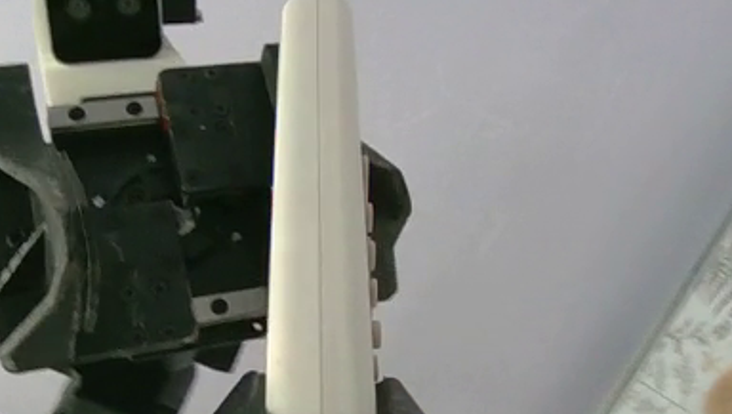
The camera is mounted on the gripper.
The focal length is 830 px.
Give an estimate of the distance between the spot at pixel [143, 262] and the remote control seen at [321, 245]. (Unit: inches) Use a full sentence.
The 3D distance between the spot at pixel [143, 262] and the remote control seen at [321, 245] comes to 5.0 in.

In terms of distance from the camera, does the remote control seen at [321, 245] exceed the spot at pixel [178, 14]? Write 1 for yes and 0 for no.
0

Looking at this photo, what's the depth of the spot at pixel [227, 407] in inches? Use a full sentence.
By my estimate, the spot at pixel [227, 407] is 4.7 in from the camera.

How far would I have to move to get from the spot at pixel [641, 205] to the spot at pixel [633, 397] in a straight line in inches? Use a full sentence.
The distance separating the spot at pixel [641, 205] and the spot at pixel [633, 397] is roughly 7.6 in.

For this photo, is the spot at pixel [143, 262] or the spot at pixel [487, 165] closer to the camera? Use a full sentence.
Between the spot at pixel [487, 165] and the spot at pixel [143, 262], the nearer to the camera turns out to be the spot at pixel [143, 262].

